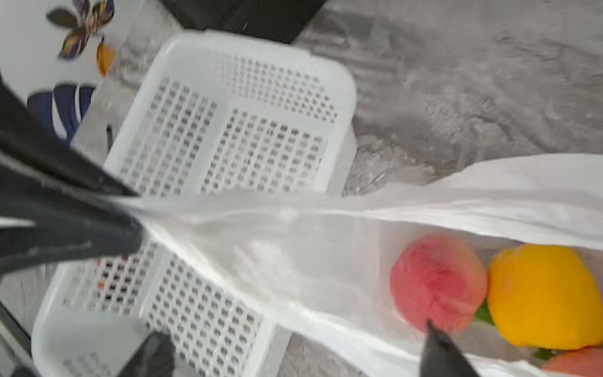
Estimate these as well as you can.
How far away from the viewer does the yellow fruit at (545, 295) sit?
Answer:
Around 33.0 cm
